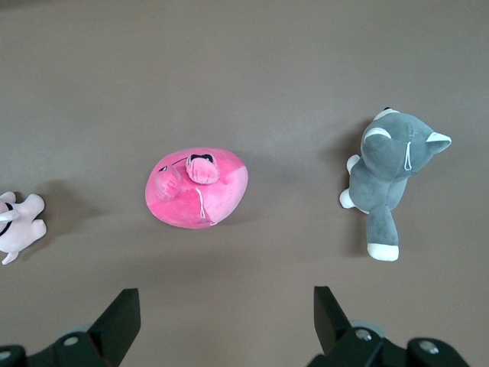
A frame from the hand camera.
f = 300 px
**Question:** Hey, is the pink toy seen at x=195, y=186 within 100 millimetres of your fingertips right now?
**Answer:** No.

